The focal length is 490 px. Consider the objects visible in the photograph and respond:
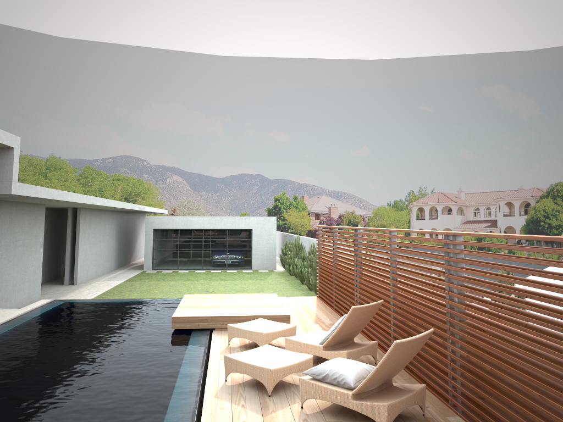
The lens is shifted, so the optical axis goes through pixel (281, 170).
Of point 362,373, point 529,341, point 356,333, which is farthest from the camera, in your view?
point 356,333

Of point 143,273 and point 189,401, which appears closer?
point 189,401

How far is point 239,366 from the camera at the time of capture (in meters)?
5.44

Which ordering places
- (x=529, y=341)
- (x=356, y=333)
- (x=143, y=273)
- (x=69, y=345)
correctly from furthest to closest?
(x=143, y=273) → (x=69, y=345) → (x=356, y=333) → (x=529, y=341)

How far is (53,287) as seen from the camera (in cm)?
1796

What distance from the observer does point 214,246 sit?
83.4 ft

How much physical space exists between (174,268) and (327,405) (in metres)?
21.3

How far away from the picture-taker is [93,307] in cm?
1032

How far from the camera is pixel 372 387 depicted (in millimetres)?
4537

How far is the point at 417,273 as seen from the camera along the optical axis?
582 cm

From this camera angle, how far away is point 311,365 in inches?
220

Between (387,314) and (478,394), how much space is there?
2.49 meters

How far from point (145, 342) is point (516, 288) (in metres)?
5.55

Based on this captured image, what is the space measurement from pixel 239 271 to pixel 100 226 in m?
7.06

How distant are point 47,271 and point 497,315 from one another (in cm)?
1934

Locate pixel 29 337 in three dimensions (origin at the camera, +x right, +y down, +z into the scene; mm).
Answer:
(-4002, 2651, 7714)

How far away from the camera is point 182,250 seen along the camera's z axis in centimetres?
2524

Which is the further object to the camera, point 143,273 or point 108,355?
point 143,273

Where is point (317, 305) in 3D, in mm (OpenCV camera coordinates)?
(790, 2975, 10658)

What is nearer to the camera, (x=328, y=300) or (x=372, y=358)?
(x=372, y=358)

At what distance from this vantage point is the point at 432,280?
5.26 m

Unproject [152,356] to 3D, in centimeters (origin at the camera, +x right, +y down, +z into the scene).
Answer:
(-176, 255, 665)

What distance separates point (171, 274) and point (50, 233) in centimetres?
582
